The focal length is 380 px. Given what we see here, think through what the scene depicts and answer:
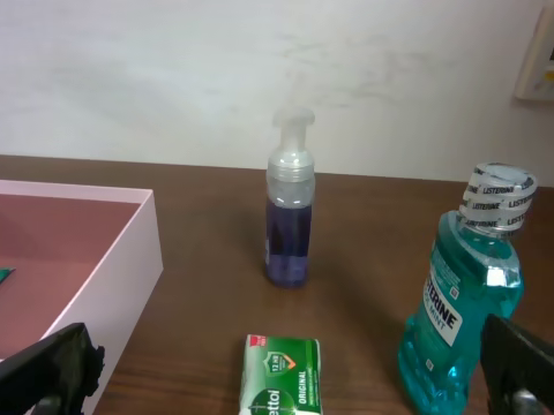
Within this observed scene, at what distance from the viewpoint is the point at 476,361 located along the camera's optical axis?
0.291ft

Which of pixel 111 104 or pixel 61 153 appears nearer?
pixel 111 104

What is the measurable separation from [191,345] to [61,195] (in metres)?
0.184

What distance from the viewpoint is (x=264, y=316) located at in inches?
13.29

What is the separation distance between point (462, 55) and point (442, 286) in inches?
17.85

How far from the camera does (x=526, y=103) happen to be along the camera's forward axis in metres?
0.575

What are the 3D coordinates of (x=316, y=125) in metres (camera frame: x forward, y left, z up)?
(0.598, -0.063, 0.132)

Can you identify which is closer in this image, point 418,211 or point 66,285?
point 66,285

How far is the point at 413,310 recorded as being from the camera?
1.160 feet

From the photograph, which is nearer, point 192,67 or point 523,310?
point 523,310

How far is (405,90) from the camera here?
1.872 feet

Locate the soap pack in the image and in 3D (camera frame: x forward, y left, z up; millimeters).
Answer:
[281, 375], at (248, -3, -111)

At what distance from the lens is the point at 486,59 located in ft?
1.797

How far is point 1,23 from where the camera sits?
543mm

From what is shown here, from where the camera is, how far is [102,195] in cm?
34.3

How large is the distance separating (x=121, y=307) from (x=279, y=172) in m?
0.169

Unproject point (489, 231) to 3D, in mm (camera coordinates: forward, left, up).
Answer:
(202, -114, -13)

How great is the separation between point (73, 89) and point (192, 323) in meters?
0.461
